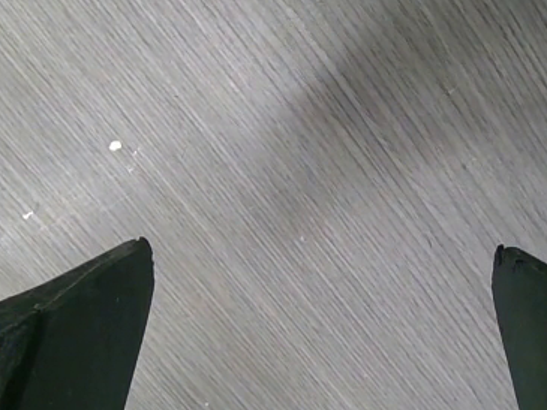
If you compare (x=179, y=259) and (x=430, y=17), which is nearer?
(x=430, y=17)

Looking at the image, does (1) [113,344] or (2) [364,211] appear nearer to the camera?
(1) [113,344]

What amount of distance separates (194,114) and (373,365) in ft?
0.419

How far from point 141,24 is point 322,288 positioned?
0.121 meters

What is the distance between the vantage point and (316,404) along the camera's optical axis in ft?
0.881

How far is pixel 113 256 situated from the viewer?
0.133 m

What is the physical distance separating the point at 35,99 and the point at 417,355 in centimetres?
18.5

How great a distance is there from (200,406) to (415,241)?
5.69 inches

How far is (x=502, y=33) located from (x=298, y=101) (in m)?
0.071

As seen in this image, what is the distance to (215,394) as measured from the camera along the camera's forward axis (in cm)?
28.5

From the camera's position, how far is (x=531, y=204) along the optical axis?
0.638 feet

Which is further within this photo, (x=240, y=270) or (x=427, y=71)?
(x=240, y=270)

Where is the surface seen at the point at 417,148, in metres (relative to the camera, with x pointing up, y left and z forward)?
(0.019, -0.050, 0.199)

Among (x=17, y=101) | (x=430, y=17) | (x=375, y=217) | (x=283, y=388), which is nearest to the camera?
(x=430, y=17)

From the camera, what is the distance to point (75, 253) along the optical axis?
0.889 feet

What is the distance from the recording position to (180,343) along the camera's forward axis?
276 mm

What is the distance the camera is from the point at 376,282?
22.9 centimetres

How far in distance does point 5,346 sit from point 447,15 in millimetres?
150

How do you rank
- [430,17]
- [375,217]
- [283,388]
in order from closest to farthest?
[430,17] < [375,217] < [283,388]

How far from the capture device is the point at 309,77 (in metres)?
0.199

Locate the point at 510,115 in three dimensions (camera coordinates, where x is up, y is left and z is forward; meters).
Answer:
(0.029, -0.077, 0.183)

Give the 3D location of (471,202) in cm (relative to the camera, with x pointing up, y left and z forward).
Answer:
(0.1, -7.0, 20.1)

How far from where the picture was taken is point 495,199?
0.198m
